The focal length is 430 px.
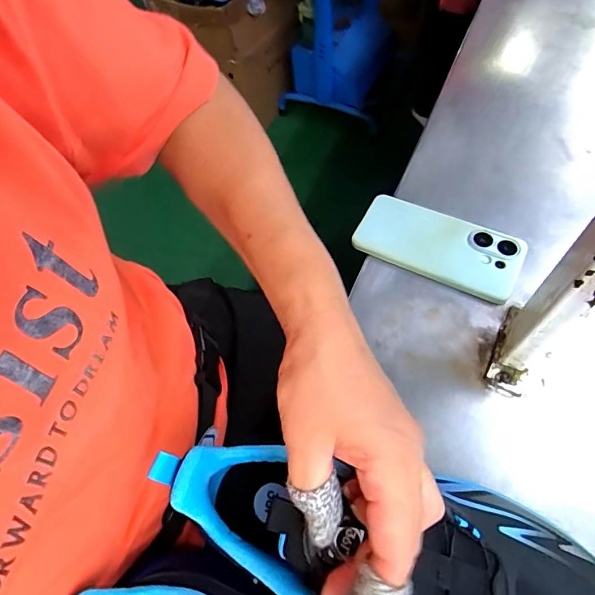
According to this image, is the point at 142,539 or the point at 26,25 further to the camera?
the point at 142,539

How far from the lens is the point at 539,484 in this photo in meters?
0.355

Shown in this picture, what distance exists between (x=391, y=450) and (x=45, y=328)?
158mm

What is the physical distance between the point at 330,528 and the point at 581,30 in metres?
0.705

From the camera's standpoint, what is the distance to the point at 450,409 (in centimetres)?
38.3

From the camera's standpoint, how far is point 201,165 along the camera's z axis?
265 millimetres

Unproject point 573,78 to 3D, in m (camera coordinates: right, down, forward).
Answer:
(0.362, -0.289, 0.554)

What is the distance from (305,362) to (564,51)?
0.638 meters

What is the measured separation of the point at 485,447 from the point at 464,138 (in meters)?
0.365

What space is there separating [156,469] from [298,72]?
149.4cm

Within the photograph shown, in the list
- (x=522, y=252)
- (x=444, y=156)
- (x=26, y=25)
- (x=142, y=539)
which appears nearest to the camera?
(x=26, y=25)

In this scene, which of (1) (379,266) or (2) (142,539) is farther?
(1) (379,266)

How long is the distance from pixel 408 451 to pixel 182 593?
0.159 m

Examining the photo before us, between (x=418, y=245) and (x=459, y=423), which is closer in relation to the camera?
(x=459, y=423)

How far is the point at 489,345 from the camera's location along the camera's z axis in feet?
1.303

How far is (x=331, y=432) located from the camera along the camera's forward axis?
20.2cm

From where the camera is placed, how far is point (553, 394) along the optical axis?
0.373 metres

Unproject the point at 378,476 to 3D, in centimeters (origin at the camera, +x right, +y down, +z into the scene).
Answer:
(3.5, 7.8, 19.5)

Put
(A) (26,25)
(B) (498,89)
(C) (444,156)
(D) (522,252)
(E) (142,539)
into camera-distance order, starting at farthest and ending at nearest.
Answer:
(B) (498,89) > (C) (444,156) > (D) (522,252) > (E) (142,539) > (A) (26,25)

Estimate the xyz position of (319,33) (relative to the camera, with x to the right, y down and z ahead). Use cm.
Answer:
(6.9, -85.2, 132.6)

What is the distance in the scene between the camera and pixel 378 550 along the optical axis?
0.194 meters

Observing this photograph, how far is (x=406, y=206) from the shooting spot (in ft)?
1.564

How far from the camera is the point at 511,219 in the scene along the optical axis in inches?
18.38
